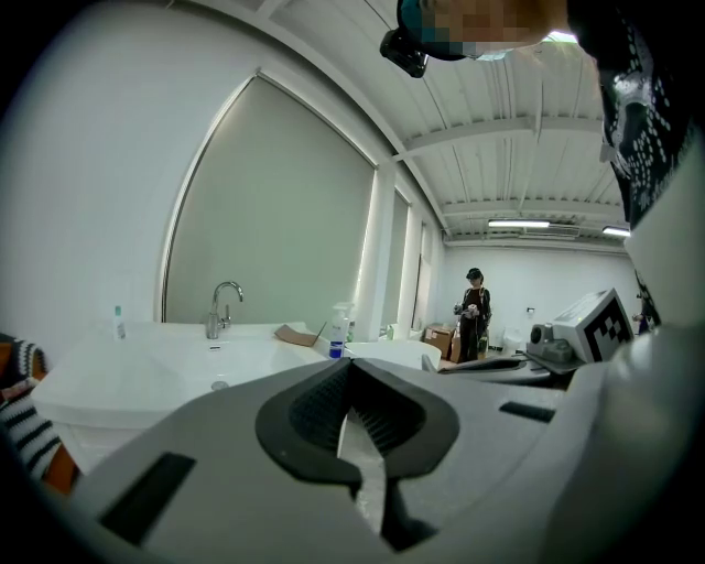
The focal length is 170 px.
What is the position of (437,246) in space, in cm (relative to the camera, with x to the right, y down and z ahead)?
(185.2, -68.0, 320.1)

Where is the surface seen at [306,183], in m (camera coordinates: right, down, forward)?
(-0.325, -0.726, 1.141)

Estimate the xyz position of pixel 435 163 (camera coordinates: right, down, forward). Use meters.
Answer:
(1.207, -1.615, 1.894)

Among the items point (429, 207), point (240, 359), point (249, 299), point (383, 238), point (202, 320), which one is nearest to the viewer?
point (240, 359)

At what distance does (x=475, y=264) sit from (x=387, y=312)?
8.928 feet

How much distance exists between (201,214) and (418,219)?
9.003 ft

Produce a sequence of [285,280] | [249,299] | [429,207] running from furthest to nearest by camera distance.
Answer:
1. [429,207]
2. [285,280]
3. [249,299]

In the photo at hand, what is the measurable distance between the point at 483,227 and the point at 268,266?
4.203m

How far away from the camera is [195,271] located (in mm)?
673

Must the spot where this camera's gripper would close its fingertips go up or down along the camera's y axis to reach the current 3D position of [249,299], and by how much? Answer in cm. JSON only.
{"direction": "down", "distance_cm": 7.1}

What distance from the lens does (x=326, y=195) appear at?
1.294 m

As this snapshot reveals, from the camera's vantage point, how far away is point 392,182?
177.4 centimetres

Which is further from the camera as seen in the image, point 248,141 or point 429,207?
point 429,207

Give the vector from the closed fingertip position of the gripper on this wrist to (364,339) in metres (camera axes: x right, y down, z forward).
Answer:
(0.140, 0.571, 1.512)

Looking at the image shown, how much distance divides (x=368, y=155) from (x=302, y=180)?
1.024m

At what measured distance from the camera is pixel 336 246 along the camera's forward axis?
1.425 meters

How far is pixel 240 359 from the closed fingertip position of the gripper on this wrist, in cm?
73.8

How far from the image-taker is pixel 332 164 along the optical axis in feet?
4.283

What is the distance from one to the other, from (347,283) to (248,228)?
97.1 cm

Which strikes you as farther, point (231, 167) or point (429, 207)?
point (429, 207)

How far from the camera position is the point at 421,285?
9.748ft

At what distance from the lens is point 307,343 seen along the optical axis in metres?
0.772

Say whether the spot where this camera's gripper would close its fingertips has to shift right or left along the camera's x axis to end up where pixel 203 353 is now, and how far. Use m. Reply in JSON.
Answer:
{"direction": "left", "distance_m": 0.582}

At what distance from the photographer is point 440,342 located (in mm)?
2537

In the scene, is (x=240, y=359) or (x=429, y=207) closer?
(x=240, y=359)

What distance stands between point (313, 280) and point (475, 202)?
123.92 inches

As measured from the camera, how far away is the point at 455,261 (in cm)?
352.2
